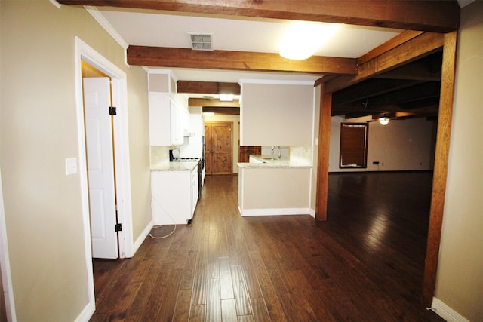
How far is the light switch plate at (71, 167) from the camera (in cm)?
146.4
